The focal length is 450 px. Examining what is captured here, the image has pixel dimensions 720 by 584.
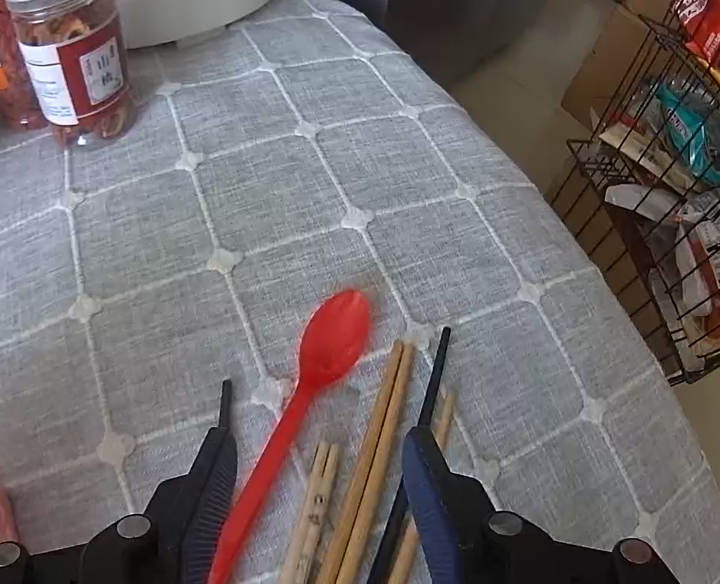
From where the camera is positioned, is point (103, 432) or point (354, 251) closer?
point (103, 432)

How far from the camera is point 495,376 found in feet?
0.69

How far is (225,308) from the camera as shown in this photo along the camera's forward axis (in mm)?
203

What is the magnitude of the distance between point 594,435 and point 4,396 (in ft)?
0.96

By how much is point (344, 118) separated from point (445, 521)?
25.1cm

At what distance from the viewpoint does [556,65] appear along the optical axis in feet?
3.52

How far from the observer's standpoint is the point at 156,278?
0.669ft

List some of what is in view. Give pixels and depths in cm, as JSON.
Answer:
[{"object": "red plastic spoon", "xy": [335, 335], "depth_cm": 19.8}, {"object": "grey checked tablecloth", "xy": [262, 180], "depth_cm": 24.2}]

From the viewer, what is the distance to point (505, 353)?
21.6 cm

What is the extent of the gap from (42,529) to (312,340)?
0.492ft

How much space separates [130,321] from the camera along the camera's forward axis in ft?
0.63

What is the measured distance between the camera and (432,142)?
278 mm

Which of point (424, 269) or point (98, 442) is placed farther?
point (424, 269)

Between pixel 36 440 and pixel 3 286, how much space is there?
88 mm

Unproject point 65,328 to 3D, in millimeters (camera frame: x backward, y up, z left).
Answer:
(-182, -15, 140)

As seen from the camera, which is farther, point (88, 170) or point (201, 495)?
point (88, 170)

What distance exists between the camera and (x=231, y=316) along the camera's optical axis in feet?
0.66

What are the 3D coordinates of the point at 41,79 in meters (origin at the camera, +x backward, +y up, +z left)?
(-0.180, 0.120, 0.168)
